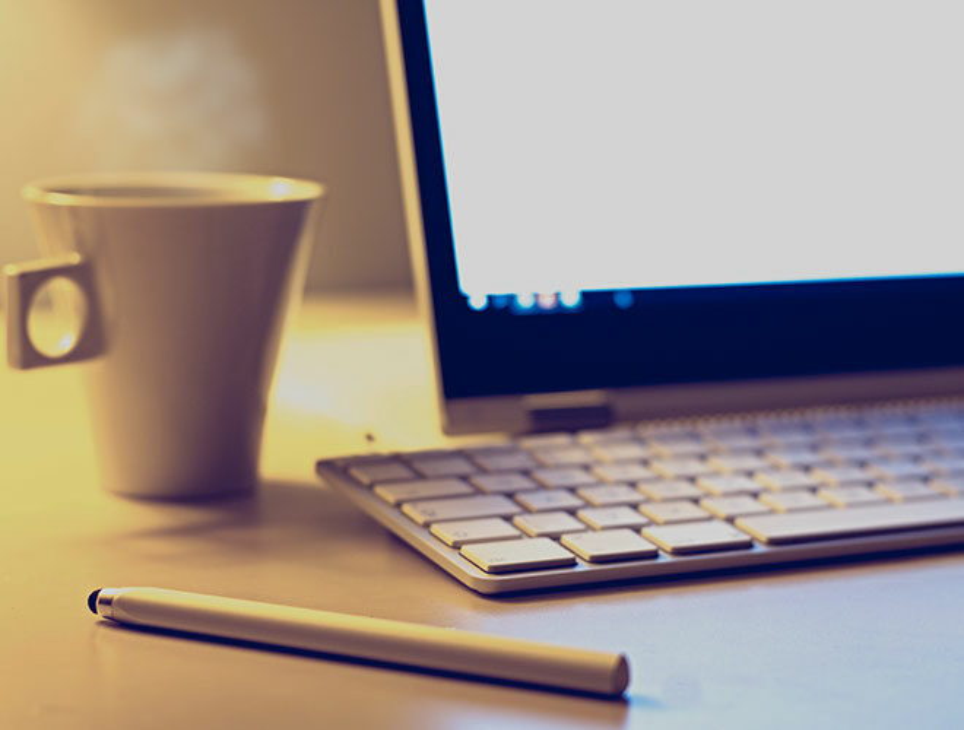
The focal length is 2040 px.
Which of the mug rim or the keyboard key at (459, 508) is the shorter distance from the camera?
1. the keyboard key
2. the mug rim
1
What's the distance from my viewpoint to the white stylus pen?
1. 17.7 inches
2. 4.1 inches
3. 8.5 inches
1
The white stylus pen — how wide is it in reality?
0.3 inches
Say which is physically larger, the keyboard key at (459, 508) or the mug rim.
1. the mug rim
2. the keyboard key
1
